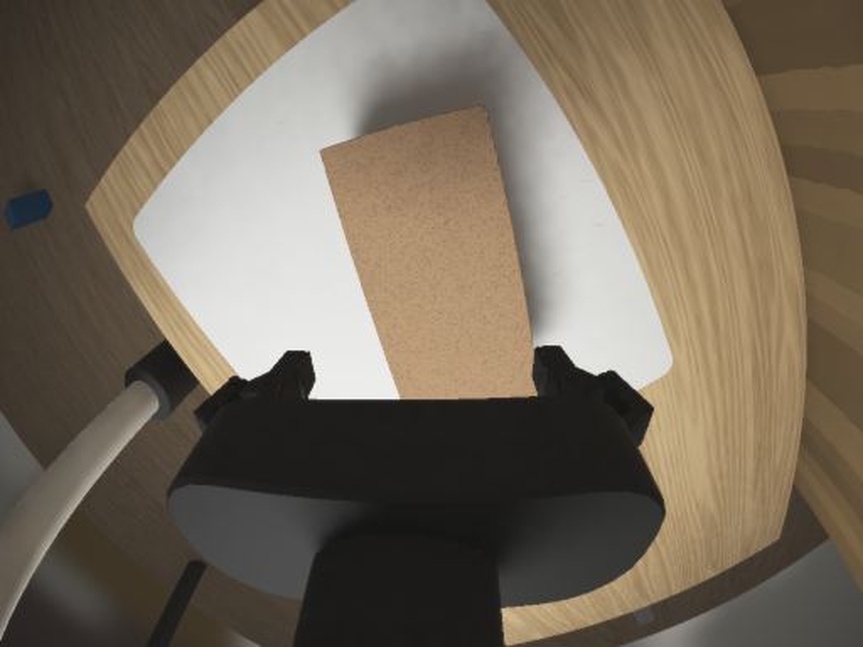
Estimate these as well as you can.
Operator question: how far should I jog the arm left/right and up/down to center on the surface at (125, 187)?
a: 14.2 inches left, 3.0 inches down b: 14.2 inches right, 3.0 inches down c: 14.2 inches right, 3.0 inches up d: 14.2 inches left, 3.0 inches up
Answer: d
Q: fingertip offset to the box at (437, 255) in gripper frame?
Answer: 0.2 inches right, 0.3 inches up, 5.0 inches forward
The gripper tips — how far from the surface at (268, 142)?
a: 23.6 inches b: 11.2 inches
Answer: b
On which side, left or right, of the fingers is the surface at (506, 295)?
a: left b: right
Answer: b
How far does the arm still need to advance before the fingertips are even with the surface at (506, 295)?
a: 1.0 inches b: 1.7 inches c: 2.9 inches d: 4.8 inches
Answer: d
